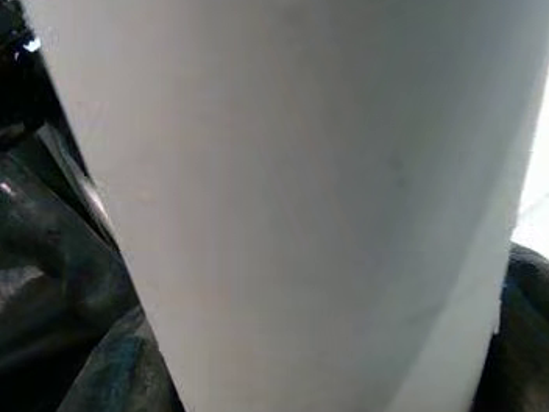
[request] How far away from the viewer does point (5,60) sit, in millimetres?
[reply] 144 millimetres
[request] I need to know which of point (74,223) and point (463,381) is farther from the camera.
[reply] point (74,223)
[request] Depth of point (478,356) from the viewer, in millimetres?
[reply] 65 millimetres
